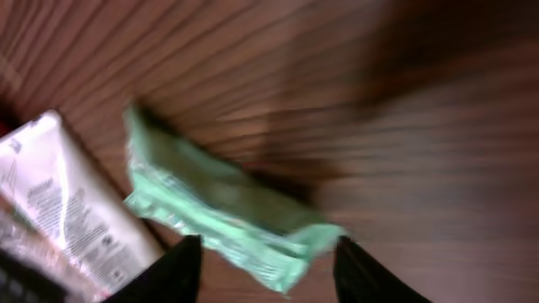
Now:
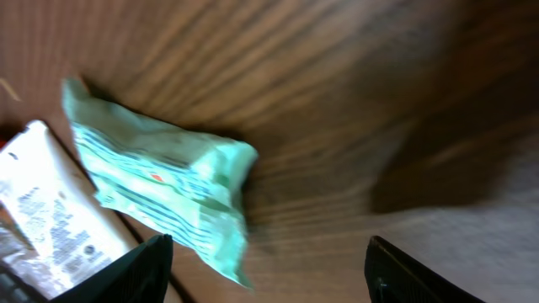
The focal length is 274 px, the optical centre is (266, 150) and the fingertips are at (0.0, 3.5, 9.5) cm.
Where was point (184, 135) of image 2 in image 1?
[265, 193]
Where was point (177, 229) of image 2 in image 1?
[241, 259]
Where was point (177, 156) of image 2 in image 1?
[267, 219]
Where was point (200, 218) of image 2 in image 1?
[270, 258]
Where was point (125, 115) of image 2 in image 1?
[192, 154]
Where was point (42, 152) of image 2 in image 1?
[56, 148]
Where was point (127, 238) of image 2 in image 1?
[148, 237]
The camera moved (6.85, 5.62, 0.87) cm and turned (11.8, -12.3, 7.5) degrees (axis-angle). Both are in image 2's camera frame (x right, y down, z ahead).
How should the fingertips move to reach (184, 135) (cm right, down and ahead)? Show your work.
Match in image 1: (265, 193)
Lens distortion: small
Without the rotation = (265, 193) rotated by (-11.8, 12.3, -7.5) degrees = (337, 251)
Shift in x = 337 − 184 = 153 px
Pixels from centre = 337 − 266 = 71 px
Depth = (focal length × move right − pixels from centre × move ahead) ÷ shift = (274 × 6.85 − 71 × 0.87) ÷ 153 = (1876.9 − 61.77) ÷ 153 = 1815.13 ÷ 153 = 11.9 cm
Right of the camera = (x − centre x) × depth ÷ focal length = (184 − 266) × 11.9 ÷ 274 = -3.6 cm
Down from the camera = (y − centre y) × depth ÷ focal length = (135 − 150) × 11.9 ÷ 274 = -0.7 cm
Offset = (right, down, depth) − fingertips = (-3.6, -0.7, 11.9) − (0.0, 3.5, 9.5) = (-3.6, -4.2, 2.4) cm
Is that point where the fingertips would close? no
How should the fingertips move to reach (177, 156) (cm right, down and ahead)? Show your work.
Match in image 1: (267, 219)
Lens distortion: small
Without the rotation = (267, 219) rotated by (-11.8, 12.3, -7.5) degrees = (343, 281)
Shift in x = 343 − 177 = 166 px
Pixels from centre = 343 − 266 = 77 px
Depth = (focal length × move right − pixels from centre × move ahead) ÷ shift = (274 × 6.85 − 77 × 0.87) ÷ 166 = (1876.9 − 66.99) ÷ 166 = 1809.91 ÷ 166 = 10.9 cm
Right of the camera = (x − centre x) × depth ÷ focal length = (177 − 266) × 10.9 ÷ 274 = -3.5 cm
Down from the camera = (y − centre y) × depth ÷ focal length = (156 − 150) × 10.9 ÷ 274 = 0.2 cm
Offset = (right, down, depth) − fingertips = (-3.5, 0.2, 10.9) − (0.0, 3.5, 9.5) = (-3.5, -3.3, 1.4) cm
Is that point where the fingertips would close? no
